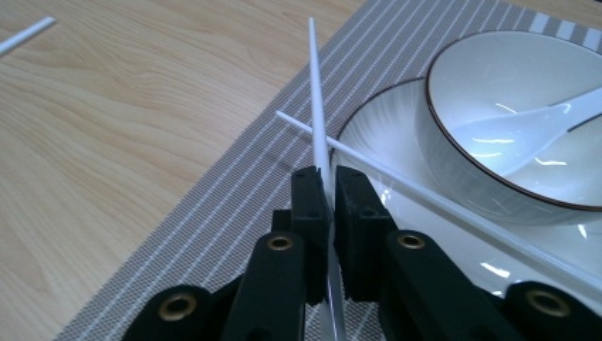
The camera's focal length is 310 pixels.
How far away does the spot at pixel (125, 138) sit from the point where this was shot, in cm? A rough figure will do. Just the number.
24
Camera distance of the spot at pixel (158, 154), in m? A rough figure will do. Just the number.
0.23
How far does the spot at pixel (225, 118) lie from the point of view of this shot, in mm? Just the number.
246
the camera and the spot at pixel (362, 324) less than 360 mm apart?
Yes
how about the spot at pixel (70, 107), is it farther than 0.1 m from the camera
Yes
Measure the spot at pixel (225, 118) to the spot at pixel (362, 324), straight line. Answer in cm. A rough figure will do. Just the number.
18
